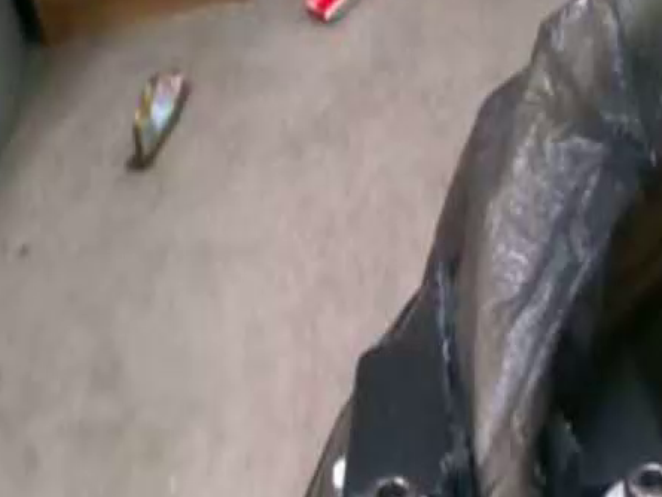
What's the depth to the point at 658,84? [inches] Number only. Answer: 4.7
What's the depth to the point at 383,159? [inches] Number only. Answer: 40.3
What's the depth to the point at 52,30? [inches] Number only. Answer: 60.7
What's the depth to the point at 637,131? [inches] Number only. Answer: 4.7
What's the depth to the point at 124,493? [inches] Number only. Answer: 28.4
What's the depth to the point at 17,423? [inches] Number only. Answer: 32.1
